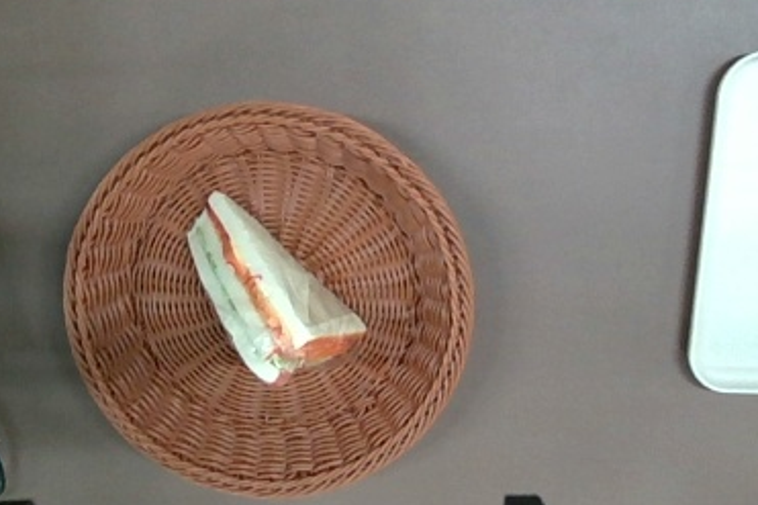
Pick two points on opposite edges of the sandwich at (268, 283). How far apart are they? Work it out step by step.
True size ≈ 6.7 cm
Opposite edges: (227, 328), (293, 258)
Size in pixels = √((293 - 227)² + (328 - 258)²) = 96 px
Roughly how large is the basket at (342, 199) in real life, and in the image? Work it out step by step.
True size ≈ 29.1 cm
Opposite edges: (66, 299), (472, 299)
Size in pixels = 472 - 66 = 406 px
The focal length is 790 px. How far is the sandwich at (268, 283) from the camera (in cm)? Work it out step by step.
Distance from the camera = focal length × true size / size in pixels = 790 × 6.7 / 96 = 55.1 cm
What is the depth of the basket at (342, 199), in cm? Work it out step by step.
Distance from the camera = focal length × true size / size in pixels = 790 × 29.1 / 406 = 56.6 cm
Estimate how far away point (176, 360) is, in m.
0.622
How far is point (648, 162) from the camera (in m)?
0.605
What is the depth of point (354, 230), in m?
0.601
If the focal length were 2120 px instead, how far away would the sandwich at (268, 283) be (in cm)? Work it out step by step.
Distance from the camera = focal length × true size / size in pixels = 2120 × 6.7 / 96 = 148.0 cm
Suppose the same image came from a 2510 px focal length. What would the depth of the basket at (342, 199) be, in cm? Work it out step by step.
Distance from the camera = focal length × true size / size in pixels = 2510 × 29.1 / 406 = 179.9 cm
